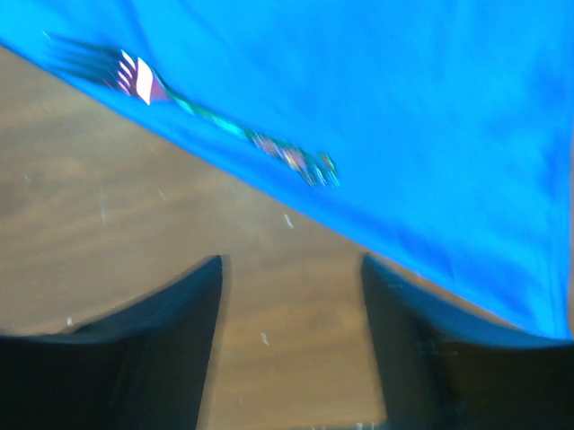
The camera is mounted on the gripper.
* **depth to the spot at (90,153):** 10.9 inches
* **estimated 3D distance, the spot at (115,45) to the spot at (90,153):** 3.4 inches
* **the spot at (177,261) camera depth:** 12.5 inches
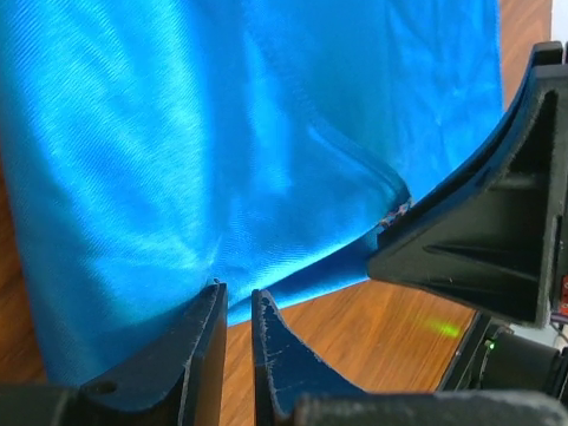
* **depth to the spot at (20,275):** 4.7 inches
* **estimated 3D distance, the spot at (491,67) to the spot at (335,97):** 7.6 inches
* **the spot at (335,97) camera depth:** 8.1 inches
